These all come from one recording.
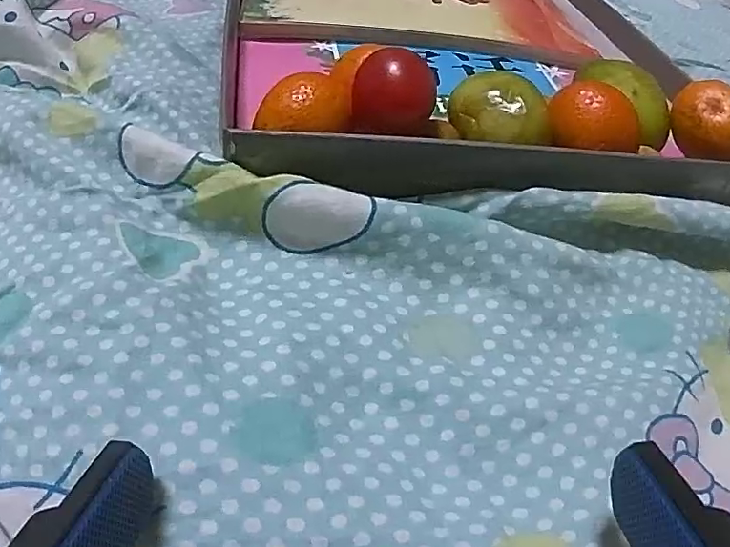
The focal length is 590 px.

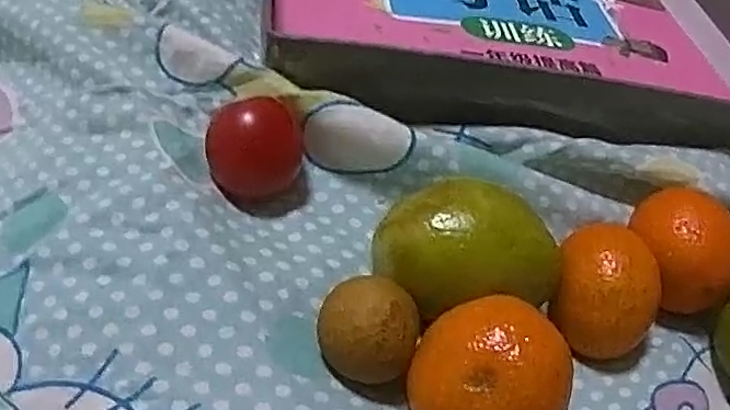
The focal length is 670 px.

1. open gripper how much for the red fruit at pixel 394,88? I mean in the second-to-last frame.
The span of the red fruit at pixel 394,88 from edge to edge is 28 mm.
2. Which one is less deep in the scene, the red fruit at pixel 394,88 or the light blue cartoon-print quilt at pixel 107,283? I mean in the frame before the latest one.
Comparing the red fruit at pixel 394,88 with the light blue cartoon-print quilt at pixel 107,283, the nearer to the camera is the light blue cartoon-print quilt.
